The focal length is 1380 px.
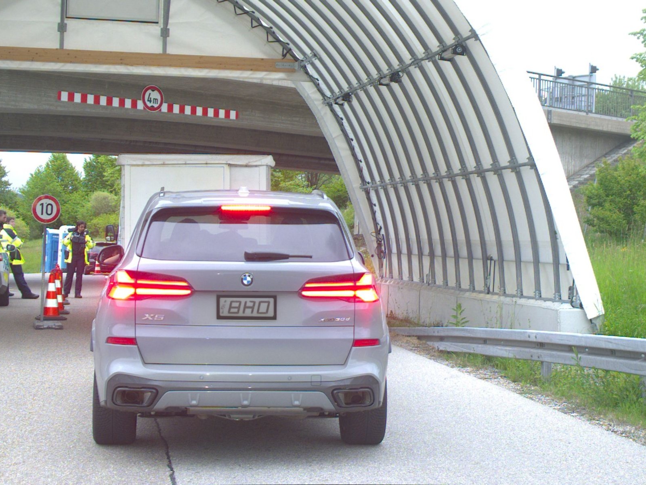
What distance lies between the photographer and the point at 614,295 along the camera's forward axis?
57.9ft

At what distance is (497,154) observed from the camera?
63.9ft

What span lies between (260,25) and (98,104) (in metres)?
12.9

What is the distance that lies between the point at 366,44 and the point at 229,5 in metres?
4.53

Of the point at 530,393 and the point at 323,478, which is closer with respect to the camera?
the point at 323,478

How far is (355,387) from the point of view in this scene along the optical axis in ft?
28.4

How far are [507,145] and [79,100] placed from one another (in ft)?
69.1

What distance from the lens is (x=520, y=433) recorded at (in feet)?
33.9

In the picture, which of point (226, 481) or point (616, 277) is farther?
point (616, 277)

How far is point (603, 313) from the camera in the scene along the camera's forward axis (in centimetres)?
1695

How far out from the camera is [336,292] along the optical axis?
28.3 ft

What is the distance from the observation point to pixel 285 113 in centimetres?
4204

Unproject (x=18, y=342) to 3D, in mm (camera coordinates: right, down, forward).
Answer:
(-3871, 1259, 17577)

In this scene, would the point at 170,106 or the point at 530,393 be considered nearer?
the point at 530,393

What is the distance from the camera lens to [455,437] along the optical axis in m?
10.2

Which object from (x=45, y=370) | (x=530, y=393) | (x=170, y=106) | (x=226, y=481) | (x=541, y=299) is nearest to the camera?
(x=226, y=481)

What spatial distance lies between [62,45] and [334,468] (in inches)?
720

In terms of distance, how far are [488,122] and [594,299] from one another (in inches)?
134

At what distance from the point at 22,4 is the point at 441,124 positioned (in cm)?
870

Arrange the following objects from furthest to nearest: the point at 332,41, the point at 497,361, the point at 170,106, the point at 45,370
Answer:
the point at 170,106
the point at 332,41
the point at 497,361
the point at 45,370

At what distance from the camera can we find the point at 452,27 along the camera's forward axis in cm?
1872

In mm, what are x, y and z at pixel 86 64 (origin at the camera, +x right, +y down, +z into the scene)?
(-4390, -3271, 25650)

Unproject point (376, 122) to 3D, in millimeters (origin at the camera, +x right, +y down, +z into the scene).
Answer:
(965, -2164, 25193)
